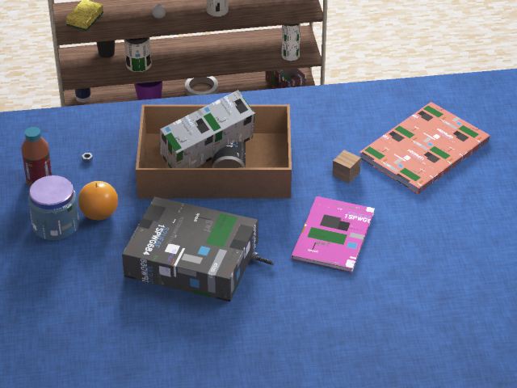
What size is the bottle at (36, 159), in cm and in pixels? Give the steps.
Physical span ≈ 10.6 cm
Opposite edges: (31, 127), (39, 178)
Apparent span = √((39 − 31)² + (178 − 127)²) = 52 px
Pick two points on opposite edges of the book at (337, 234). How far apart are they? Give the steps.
Physical span ≈ 11.7 cm
Opposite edges: (305, 223), (362, 244)
Apparent span = √((362 − 305)² + (244 − 223)²) = 61 px
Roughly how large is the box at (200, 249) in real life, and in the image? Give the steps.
Physical span ≈ 21.7 cm
Opposite edges: (133, 234), (248, 261)
Apparent span = √((248 − 133)² + (261 − 234)²) = 118 px
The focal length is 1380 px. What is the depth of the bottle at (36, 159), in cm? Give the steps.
Depth = focal length × physical span / apparent span = 1380 × 10.6 / 52 = 281.3 cm
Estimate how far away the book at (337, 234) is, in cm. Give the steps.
Depth = focal length × physical span / apparent span = 1380 × 11.7 / 61 = 264.7 cm
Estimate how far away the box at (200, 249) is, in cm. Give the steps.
Depth = focal length × physical span / apparent span = 1380 × 21.7 / 118 = 253.8 cm
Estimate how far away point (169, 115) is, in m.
2.81
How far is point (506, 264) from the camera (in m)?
2.57
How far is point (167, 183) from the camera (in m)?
2.68
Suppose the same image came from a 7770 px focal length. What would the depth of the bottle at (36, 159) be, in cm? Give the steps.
Depth = focal length × physical span / apparent span = 7770 × 10.6 / 52 = 1583.9 cm
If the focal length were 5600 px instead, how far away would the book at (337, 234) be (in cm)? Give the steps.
Depth = focal length × physical span / apparent span = 5600 × 11.7 / 61 = 1074.1 cm
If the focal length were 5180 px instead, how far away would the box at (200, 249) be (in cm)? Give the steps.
Depth = focal length × physical span / apparent span = 5180 × 21.7 / 118 = 952.6 cm
